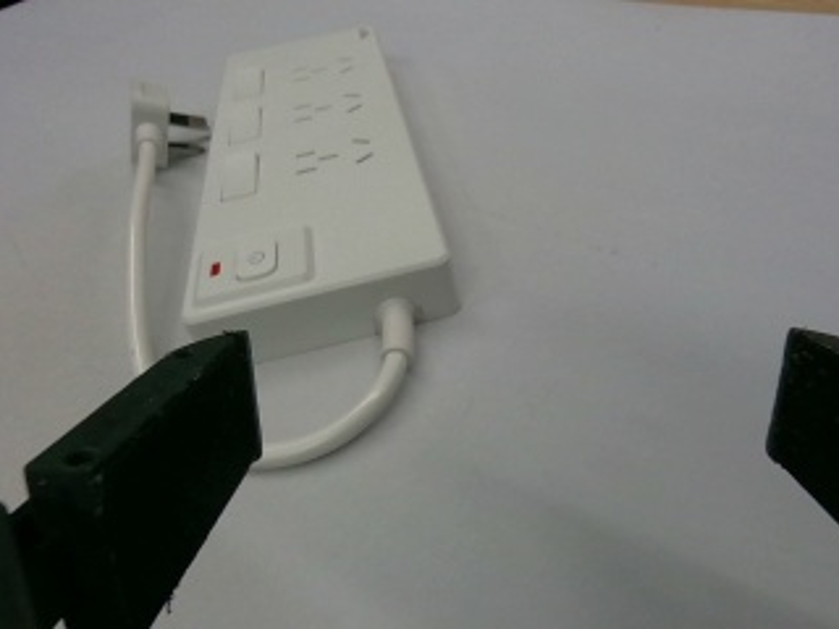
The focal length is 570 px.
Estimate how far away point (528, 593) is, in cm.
13.2
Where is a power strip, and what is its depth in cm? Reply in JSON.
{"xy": [318, 237], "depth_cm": 19.4}
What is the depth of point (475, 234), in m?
0.22
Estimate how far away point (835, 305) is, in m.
0.18
